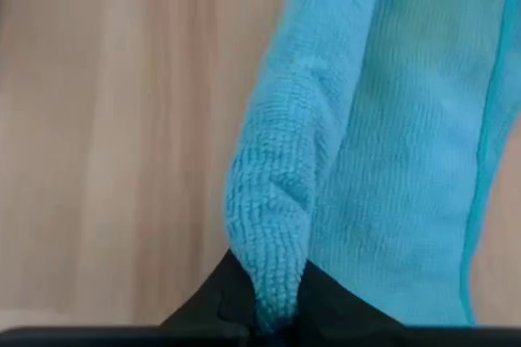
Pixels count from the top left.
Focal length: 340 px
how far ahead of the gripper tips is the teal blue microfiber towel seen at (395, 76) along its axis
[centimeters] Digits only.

4.5

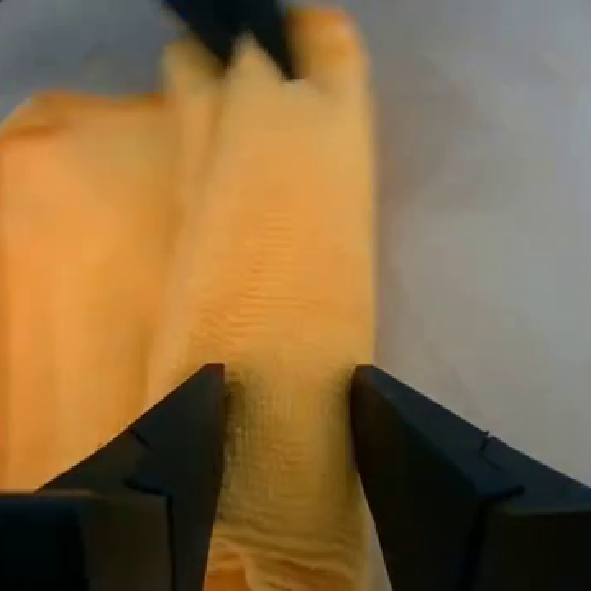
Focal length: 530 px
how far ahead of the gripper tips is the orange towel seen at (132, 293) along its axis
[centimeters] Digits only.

4.5

